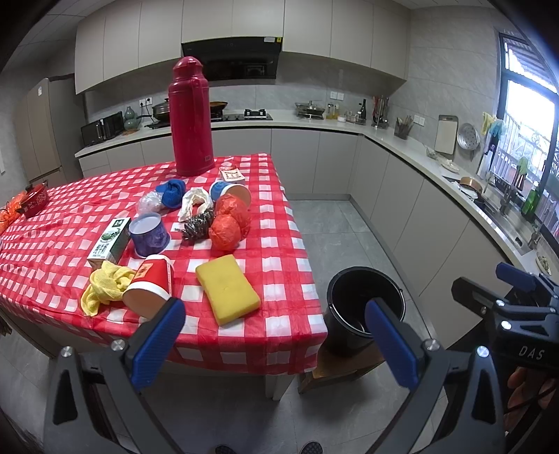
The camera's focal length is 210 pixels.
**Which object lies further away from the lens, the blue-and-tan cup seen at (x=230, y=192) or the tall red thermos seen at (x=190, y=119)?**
tall red thermos

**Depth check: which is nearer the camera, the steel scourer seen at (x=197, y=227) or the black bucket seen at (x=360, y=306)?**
steel scourer

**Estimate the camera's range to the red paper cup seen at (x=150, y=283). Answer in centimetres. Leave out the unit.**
23.7

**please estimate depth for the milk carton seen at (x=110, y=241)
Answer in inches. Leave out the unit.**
12.7

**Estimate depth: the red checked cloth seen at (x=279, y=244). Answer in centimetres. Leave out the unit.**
39.0

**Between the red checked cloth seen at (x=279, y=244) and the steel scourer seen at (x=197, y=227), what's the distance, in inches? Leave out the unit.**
6.1

